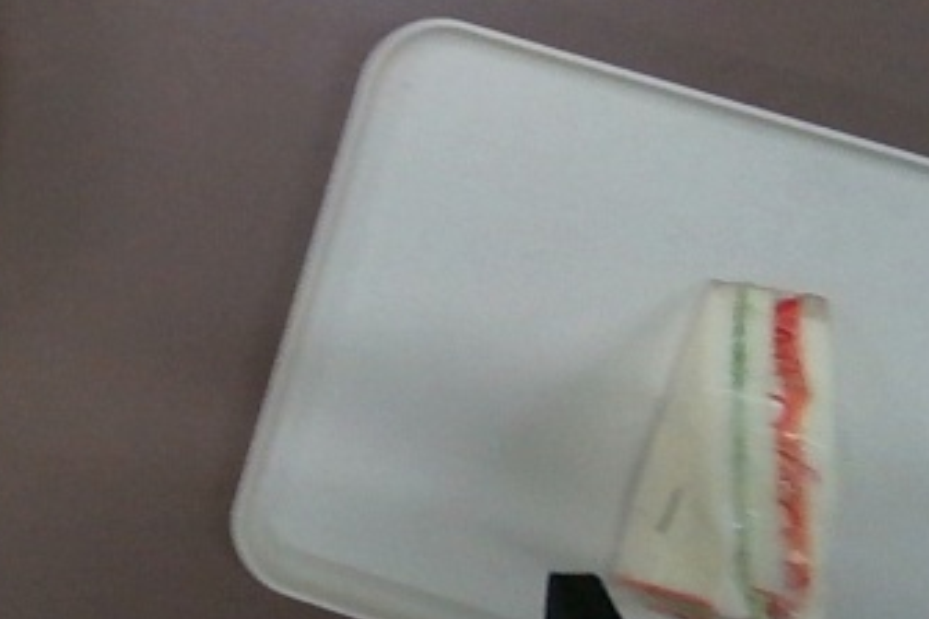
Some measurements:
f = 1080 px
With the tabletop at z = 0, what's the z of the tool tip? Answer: 12.4 inches
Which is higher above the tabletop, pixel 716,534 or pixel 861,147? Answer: Pixel 716,534
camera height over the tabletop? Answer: 18.5 inches
